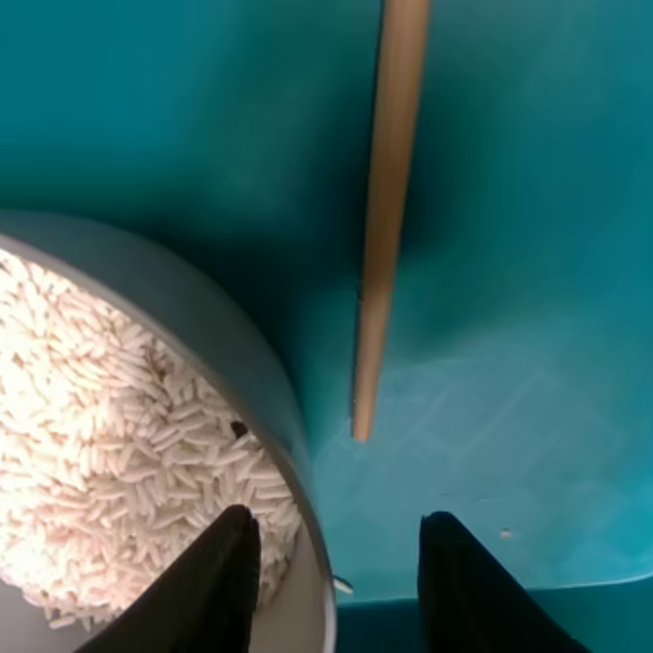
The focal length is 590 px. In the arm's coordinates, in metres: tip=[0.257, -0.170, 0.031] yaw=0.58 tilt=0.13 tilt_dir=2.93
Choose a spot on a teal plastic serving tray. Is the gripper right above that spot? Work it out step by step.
Teal plastic serving tray: pixel (164, 118)
Going straight down, the gripper lands at: (350, 434)
Offset right in the image ≈ -0.035 m
Offset up in the image ≈ 0.063 m
Image right, in the arm's axes = (cos(yaw), sin(yaw)) = (cos(0.58), sin(0.58)) = (0.836, 0.548)
Image up, in the arm's axes = (-sin(yaw), cos(yaw)) = (-0.548, 0.836)
Move = offset right × image right + offset up × image up = -0.035 × (0.836, 0.548) + 0.063 × (-0.548, 0.836) = (-0.064, 0.033) m
Goal = tip + move = (0.257, -0.170) + (-0.064, 0.033) = (0.193, -0.137) m
Distance to move = √((-0.064)² + 0.033²) = 0.072 m
Lined up (within 0.02 m)? 0.072 ≥ 0.02, so no
